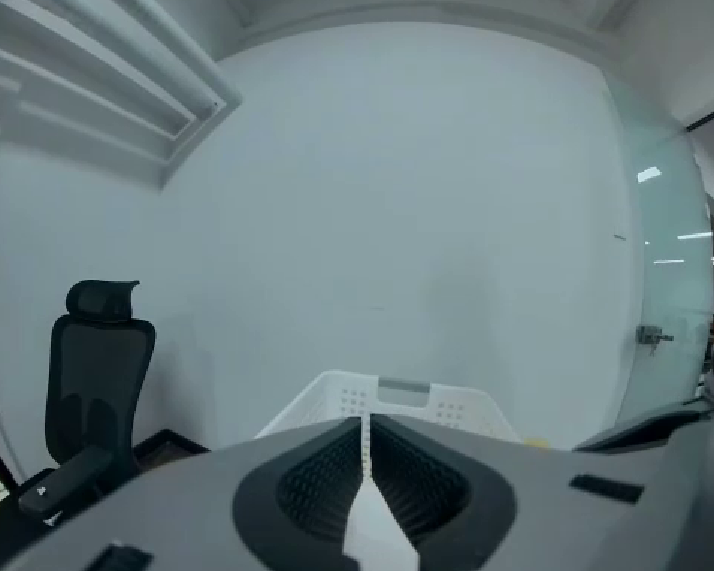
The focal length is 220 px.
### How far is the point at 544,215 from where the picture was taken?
Close to 0.717 metres.

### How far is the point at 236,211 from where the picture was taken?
Close to 0.950 metres.

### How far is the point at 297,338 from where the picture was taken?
Close to 0.889 metres.

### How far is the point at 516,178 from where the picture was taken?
Close to 0.741 metres.

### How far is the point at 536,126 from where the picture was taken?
Close to 0.716 metres.

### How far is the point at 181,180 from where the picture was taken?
Close to 1.024 metres.

